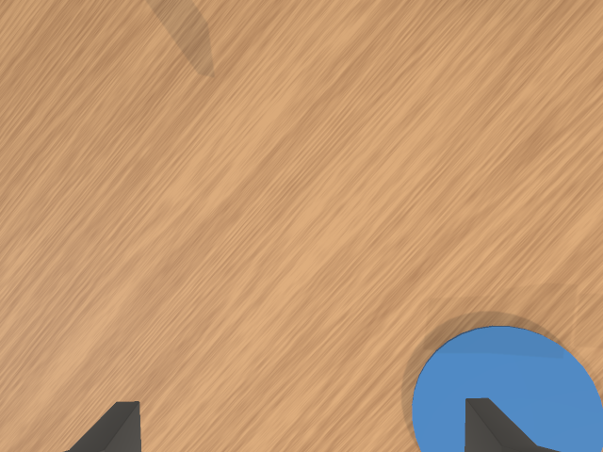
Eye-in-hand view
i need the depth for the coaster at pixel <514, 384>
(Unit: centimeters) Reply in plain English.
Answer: I'd say 24.7cm.
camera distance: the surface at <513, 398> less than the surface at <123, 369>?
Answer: yep
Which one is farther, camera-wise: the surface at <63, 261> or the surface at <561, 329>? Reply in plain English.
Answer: Probably the surface at <63, 261>.
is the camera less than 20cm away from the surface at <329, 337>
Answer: nope
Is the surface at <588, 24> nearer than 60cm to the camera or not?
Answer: yep
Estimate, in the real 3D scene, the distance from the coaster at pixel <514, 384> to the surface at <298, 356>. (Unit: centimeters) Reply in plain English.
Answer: roughly 10.8cm
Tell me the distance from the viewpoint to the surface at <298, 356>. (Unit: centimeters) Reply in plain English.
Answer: Its depth is about 27.4cm.
